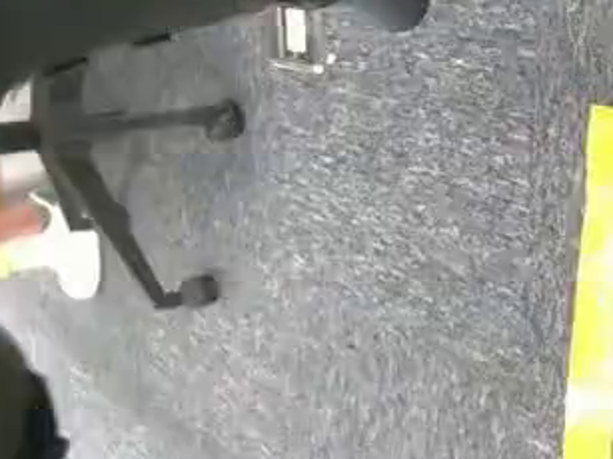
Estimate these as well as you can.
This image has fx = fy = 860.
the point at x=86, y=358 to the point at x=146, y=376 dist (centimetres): 15.2
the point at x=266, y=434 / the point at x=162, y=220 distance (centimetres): 28.6
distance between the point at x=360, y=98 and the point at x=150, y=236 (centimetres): 41.3
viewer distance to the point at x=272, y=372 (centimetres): 100.9
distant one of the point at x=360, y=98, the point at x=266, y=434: point at x=266, y=434
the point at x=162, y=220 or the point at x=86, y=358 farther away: point at x=86, y=358
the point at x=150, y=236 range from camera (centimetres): 113.7
